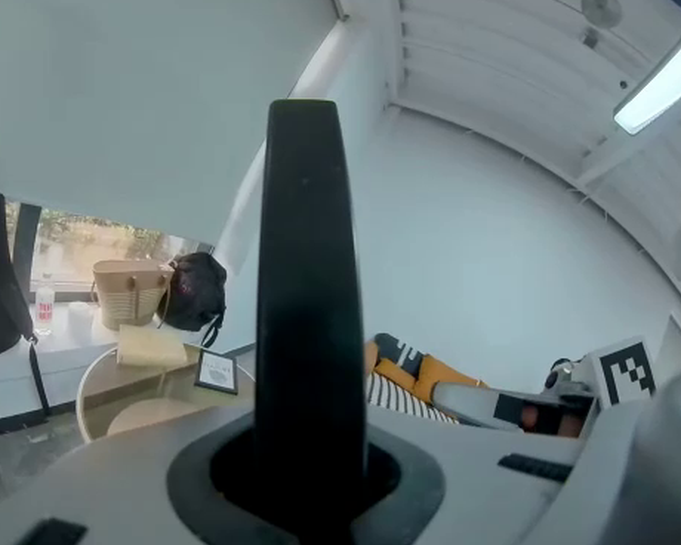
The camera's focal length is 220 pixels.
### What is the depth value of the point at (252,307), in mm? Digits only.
1533

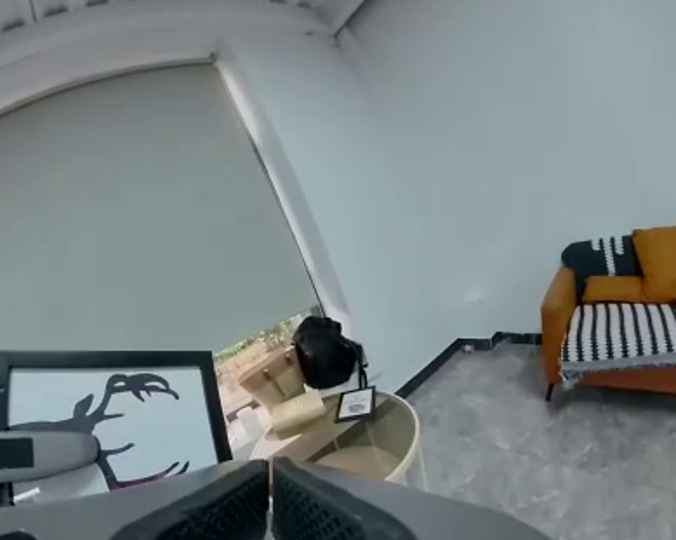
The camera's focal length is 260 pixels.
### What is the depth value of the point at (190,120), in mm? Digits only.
1452

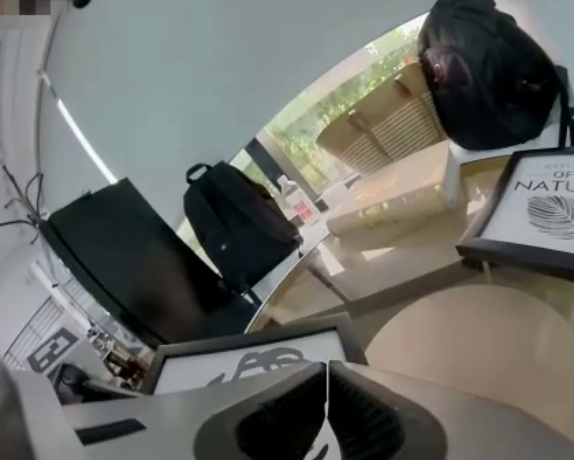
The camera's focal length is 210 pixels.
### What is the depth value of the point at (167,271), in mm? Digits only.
782

